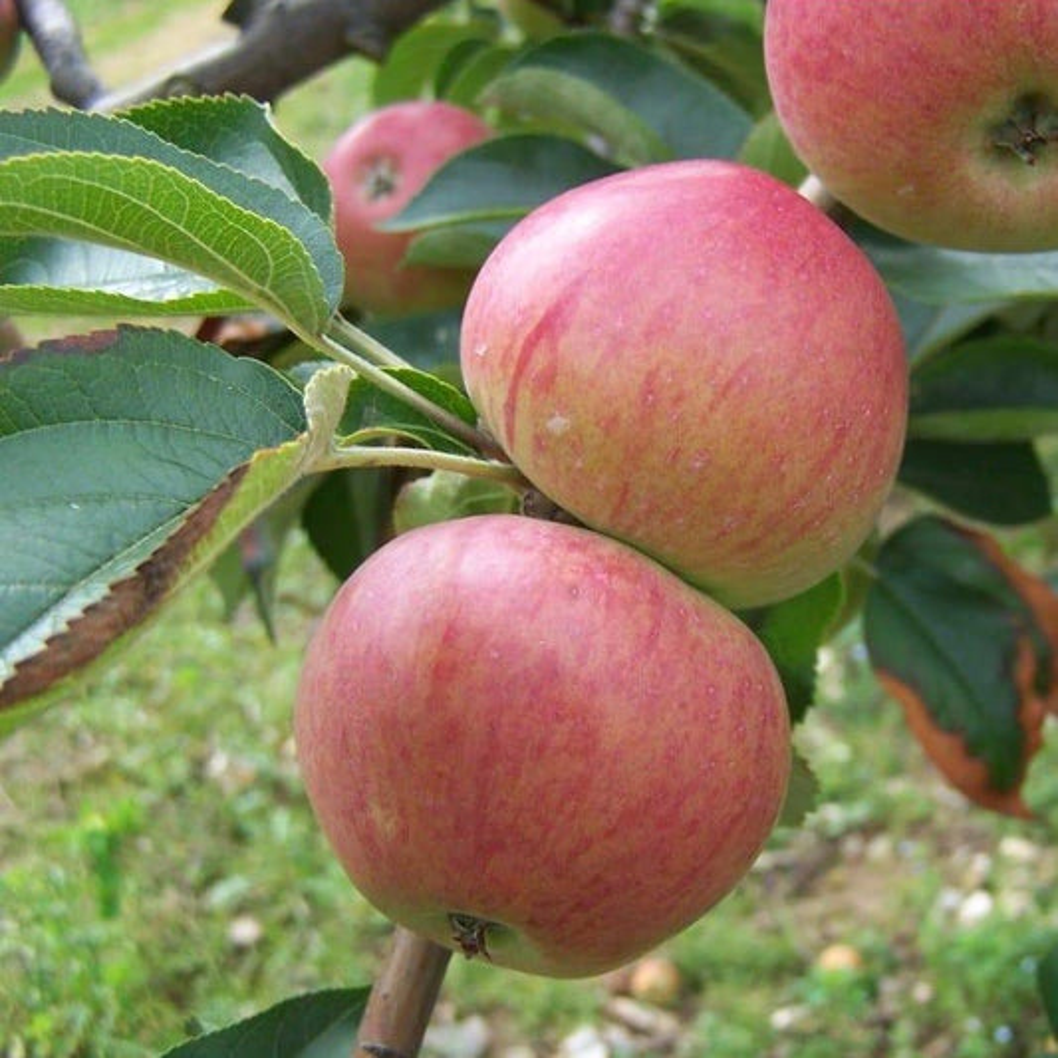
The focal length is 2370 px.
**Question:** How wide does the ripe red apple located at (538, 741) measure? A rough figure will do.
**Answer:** I'd put it at 3 inches.

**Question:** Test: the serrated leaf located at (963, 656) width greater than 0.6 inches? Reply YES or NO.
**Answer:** YES

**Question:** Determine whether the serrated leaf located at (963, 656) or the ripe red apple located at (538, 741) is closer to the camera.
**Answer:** It looks like the ripe red apple is nearer.

